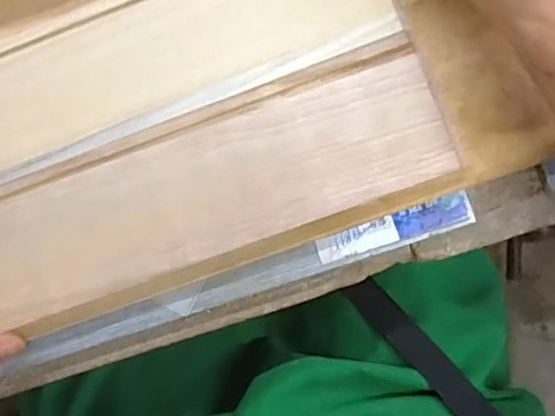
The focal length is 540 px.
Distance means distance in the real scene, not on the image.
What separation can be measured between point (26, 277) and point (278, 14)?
241mm

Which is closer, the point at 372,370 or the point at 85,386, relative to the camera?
the point at 372,370

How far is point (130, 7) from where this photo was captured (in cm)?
35.5

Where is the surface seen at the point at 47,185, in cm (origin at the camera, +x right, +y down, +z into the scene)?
(-15.3, -1.5, 34.3)

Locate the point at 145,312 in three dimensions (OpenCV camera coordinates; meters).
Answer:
(-0.090, 0.071, 0.356)

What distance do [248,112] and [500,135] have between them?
0.16 meters

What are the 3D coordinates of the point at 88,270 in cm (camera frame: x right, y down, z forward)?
(-12.4, 4.1, 33.9)

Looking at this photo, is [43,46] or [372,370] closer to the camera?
[43,46]

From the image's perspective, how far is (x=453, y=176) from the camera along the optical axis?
0.35 meters

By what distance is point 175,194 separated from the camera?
34.2cm

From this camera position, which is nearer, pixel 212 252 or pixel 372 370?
pixel 212 252

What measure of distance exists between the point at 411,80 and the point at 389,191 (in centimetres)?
7.2

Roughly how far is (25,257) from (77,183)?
2.38 inches

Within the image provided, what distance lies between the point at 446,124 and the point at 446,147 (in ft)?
0.05

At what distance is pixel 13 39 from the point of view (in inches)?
14.06

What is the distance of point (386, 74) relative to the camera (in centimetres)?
35.0

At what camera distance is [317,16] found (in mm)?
352

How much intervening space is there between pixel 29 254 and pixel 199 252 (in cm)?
11.3

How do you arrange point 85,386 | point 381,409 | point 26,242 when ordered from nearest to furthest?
point 26,242 → point 381,409 → point 85,386

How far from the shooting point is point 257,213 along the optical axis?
345 mm

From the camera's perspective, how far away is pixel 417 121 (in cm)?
34.7

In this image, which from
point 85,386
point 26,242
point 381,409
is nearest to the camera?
point 26,242

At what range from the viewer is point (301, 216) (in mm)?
346
